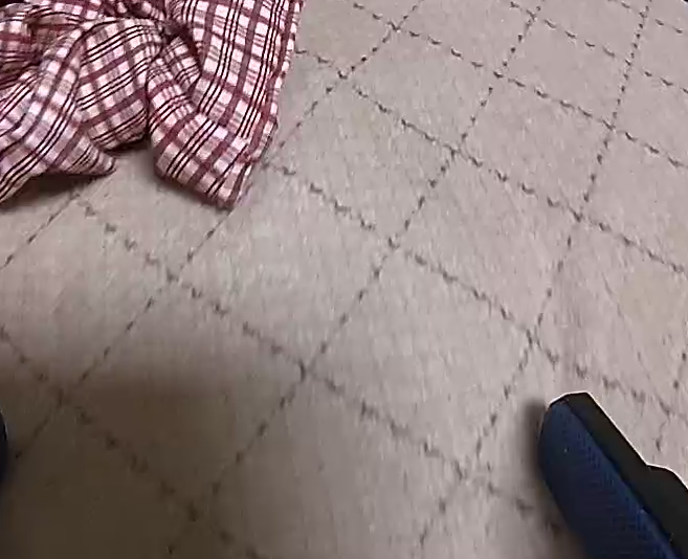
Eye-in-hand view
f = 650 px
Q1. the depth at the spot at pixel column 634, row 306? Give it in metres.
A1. 0.131 metres

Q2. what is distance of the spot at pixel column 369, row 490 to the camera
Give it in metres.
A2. 0.109 metres

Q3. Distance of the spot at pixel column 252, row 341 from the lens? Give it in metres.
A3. 0.123 metres

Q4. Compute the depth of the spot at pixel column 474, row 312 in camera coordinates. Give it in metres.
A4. 0.129 metres

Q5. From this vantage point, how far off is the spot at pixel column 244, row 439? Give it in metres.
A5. 0.113 metres

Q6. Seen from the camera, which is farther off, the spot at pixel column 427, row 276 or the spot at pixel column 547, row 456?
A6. The spot at pixel column 427, row 276

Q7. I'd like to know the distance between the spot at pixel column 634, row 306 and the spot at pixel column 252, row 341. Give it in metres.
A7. 0.081 metres

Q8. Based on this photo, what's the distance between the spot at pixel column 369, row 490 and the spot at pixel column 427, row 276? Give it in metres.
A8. 0.046 metres

